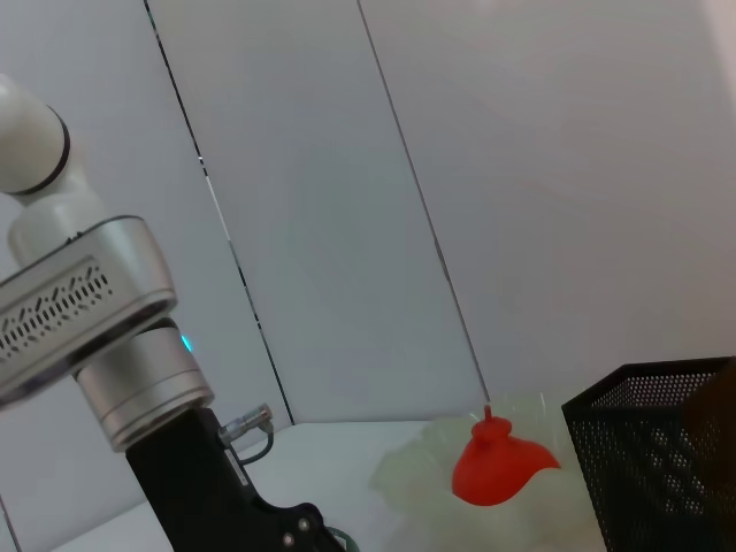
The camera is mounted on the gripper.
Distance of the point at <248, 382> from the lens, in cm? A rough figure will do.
About 105 cm.
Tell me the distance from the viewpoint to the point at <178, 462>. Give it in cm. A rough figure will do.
About 39 cm from the camera.
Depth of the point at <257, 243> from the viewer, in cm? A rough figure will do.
Estimated at 101 cm.
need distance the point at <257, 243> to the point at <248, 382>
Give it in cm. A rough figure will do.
It comes to 21 cm.
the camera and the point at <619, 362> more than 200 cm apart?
nope
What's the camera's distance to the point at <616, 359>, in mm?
Somewhere near 656 mm.
